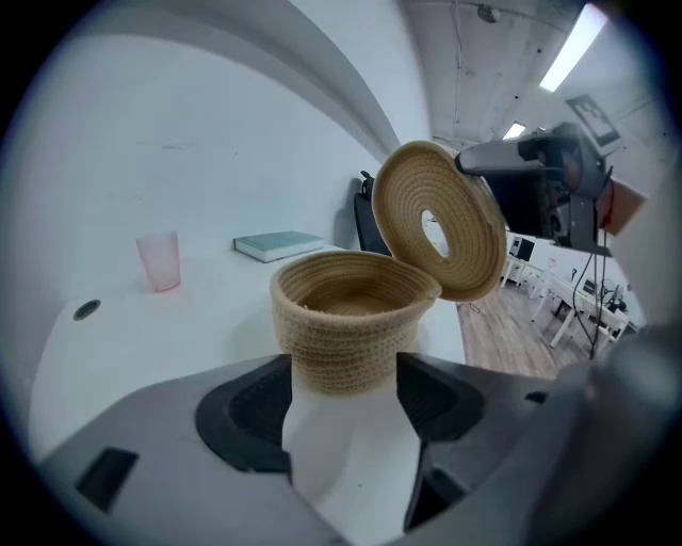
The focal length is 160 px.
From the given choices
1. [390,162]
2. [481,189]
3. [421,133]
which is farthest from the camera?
[421,133]

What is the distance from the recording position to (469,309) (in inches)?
72.36

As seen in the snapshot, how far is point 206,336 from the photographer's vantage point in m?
0.16

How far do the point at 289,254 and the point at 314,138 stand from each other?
53.6 centimetres

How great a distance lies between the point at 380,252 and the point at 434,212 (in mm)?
895

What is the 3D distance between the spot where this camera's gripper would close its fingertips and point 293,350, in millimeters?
46

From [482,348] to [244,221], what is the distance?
200.5 centimetres

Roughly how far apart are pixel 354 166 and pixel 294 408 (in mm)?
1109

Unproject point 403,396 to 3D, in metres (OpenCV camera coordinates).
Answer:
(0.033, 0.068, 0.074)

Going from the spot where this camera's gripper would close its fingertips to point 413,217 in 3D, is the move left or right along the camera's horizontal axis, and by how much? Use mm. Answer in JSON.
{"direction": "right", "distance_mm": 91}

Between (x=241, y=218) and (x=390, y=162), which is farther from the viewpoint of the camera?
(x=241, y=218)

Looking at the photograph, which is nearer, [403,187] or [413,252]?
[403,187]

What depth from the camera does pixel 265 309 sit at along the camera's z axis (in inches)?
8.98

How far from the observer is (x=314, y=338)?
0.321ft

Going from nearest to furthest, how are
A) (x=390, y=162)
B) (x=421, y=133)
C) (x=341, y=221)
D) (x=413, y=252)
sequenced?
(x=390, y=162)
(x=413, y=252)
(x=341, y=221)
(x=421, y=133)

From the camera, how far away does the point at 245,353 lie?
15.2cm

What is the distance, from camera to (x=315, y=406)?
0.383 feet

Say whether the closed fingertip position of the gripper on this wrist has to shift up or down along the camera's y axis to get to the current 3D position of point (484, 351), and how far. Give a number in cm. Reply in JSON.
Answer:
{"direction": "down", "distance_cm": 67.4}

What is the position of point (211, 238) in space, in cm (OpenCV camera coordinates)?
(-37.6, -10.3, 37.5)

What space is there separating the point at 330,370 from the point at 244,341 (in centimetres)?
12.1

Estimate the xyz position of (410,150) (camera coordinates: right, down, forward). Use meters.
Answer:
(0.079, -0.146, 0.154)

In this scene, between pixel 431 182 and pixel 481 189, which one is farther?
pixel 431 182

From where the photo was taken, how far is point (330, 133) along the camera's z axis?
61.9 cm

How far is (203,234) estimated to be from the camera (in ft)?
1.15

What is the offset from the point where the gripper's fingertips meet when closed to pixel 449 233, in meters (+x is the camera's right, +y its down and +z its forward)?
(0.122, -0.105, 0.065)

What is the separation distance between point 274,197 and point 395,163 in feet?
1.56

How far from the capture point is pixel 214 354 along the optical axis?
13.9 cm
